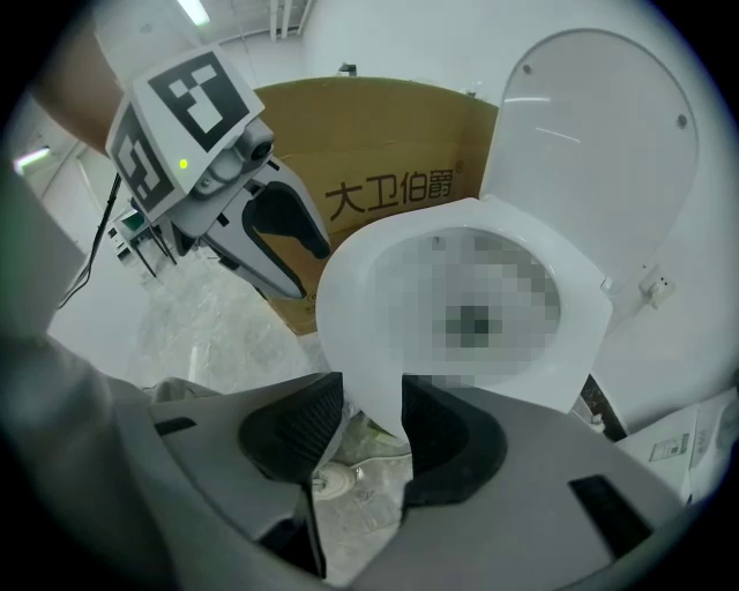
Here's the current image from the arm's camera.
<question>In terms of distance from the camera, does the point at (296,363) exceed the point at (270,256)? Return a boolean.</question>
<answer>True</answer>
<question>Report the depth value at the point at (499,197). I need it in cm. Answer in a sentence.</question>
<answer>The point at (499,197) lies at roughly 30.1 cm from the camera.</answer>
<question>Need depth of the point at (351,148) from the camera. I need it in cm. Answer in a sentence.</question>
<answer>From the viewpoint of this photo, the point at (351,148) is 26.8 cm away.</answer>
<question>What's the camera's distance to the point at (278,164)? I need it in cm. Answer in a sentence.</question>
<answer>In this image, the depth of the point at (278,164) is roughly 13.9 cm.</answer>
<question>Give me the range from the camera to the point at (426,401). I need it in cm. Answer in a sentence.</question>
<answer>In this image, the depth of the point at (426,401) is roughly 6.9 cm.</answer>
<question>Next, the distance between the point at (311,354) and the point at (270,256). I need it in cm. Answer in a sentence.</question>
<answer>Measured point to point, the point at (311,354) and the point at (270,256) are 53.3 cm apart.</answer>
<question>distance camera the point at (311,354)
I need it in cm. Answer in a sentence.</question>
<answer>From the lens, the point at (311,354) is about 58.1 cm away.</answer>
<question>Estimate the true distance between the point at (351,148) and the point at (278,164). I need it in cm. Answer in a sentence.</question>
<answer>From the point at (351,148) to the point at (278,164) it is 19.7 cm.</answer>
